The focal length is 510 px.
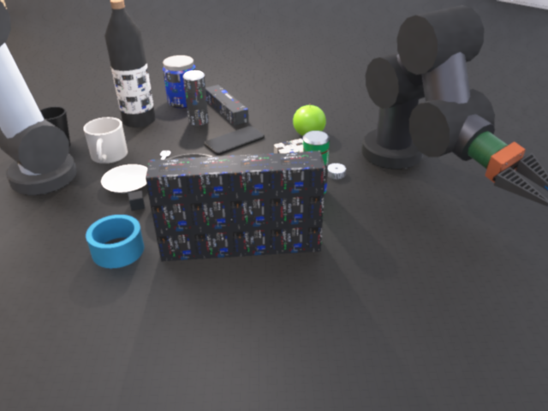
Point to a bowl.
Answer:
[125,178]

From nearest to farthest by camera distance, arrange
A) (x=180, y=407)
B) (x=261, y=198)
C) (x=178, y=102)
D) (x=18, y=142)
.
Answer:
(x=180, y=407) < (x=261, y=198) < (x=18, y=142) < (x=178, y=102)

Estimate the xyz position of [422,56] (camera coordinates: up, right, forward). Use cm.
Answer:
(27.8, 27.8, 96.1)

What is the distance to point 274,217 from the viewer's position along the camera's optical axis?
0.889 metres

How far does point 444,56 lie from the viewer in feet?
3.092

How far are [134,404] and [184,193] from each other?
329 mm

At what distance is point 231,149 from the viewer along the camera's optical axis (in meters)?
1.243

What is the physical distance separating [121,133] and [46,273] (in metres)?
0.414

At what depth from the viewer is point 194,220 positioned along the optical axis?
879 millimetres

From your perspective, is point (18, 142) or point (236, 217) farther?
point (18, 142)

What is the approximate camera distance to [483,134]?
94.6 centimetres

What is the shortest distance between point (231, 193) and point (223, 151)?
39.7 centimetres

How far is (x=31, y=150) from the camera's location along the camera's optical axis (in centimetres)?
104.6

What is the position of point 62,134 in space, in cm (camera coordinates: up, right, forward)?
(15.0, -45.0, 108.3)

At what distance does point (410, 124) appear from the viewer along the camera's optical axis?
3.370ft

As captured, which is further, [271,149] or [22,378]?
[271,149]

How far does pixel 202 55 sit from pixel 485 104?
3.540 feet

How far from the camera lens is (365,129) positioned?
1323mm

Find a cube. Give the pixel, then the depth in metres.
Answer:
(136, 200), 1.042 metres

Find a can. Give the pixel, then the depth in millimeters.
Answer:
(196, 98), 1301 millimeters
